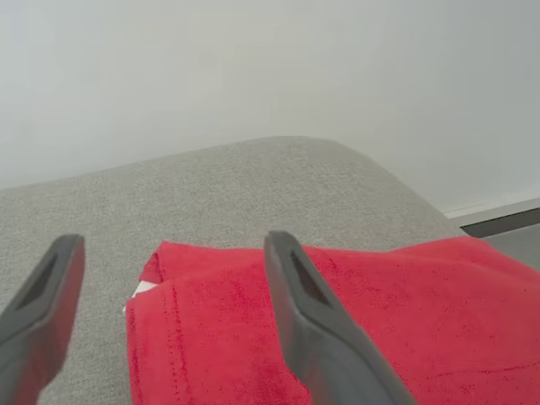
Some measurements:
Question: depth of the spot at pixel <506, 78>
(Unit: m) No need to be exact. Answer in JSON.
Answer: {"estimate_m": 0.61}

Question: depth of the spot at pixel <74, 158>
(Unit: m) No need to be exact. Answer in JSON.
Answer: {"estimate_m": 0.48}

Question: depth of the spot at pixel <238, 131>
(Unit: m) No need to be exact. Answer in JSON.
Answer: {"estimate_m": 0.53}

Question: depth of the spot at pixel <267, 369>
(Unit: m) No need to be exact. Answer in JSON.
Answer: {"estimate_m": 0.16}

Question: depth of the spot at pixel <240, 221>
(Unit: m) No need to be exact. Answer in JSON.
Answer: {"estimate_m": 0.30}

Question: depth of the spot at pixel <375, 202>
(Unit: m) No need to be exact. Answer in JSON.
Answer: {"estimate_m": 0.34}

